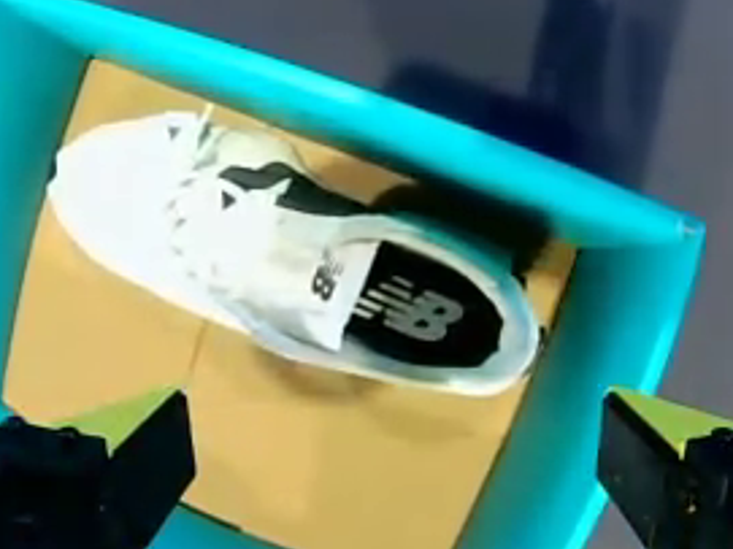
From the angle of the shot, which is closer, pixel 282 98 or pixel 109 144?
pixel 282 98

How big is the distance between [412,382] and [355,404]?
0.362 ft

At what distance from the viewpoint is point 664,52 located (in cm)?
33.7

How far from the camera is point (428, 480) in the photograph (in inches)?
14.56

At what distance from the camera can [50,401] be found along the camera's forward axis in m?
0.38

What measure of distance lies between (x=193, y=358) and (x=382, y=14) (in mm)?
258

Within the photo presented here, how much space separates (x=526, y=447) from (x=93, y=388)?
11.51 inches

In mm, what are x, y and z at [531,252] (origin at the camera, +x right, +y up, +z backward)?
(104, 12, -351)

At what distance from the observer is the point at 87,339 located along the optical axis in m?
0.37

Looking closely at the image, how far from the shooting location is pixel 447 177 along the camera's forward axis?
293 mm

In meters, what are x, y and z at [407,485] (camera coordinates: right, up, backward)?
(0.026, -0.144, -0.371)

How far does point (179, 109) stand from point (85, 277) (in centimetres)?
13.4

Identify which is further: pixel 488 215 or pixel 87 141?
pixel 488 215

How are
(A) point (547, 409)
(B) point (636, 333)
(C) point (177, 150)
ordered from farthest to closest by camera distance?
(A) point (547, 409) → (C) point (177, 150) → (B) point (636, 333)

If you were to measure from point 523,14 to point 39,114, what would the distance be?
0.33 m

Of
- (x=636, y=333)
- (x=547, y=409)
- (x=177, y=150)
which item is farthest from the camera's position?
(x=547, y=409)

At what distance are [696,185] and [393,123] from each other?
24.8 cm

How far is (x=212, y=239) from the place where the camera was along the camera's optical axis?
0.27 metres

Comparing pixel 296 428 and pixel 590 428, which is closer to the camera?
pixel 590 428

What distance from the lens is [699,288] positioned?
1.160ft

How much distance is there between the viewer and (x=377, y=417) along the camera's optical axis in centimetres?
36.6

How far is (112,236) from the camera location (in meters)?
0.29

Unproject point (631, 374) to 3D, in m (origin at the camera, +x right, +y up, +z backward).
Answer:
(0.116, -0.048, -0.233)
